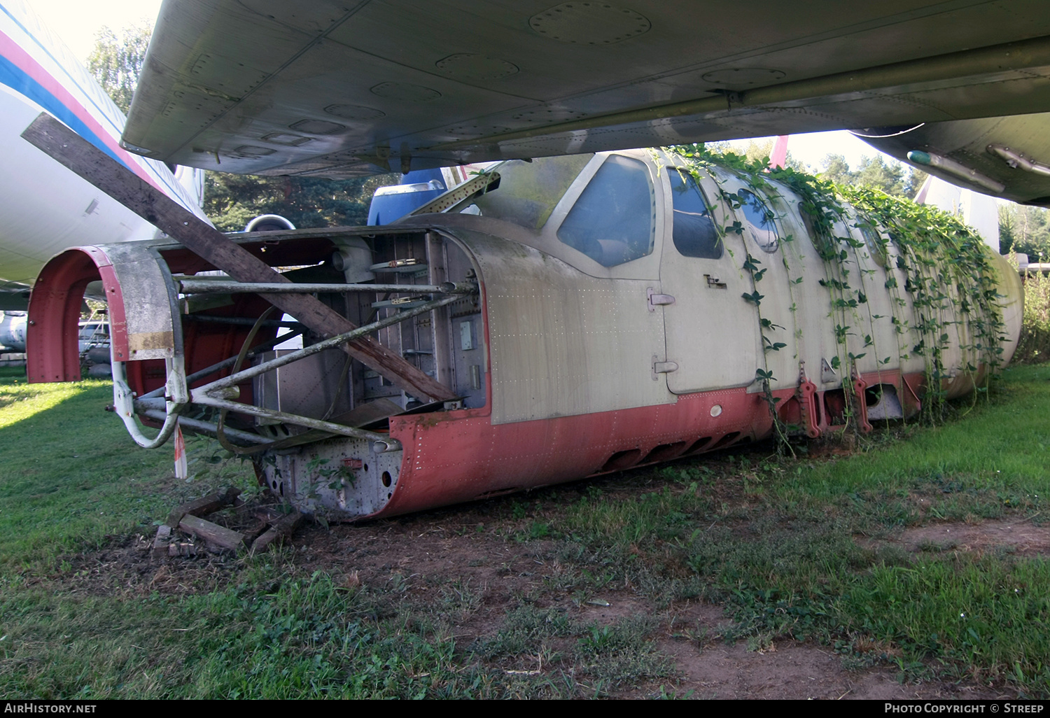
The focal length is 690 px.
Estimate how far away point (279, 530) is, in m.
4.426
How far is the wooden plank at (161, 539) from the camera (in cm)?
436.3
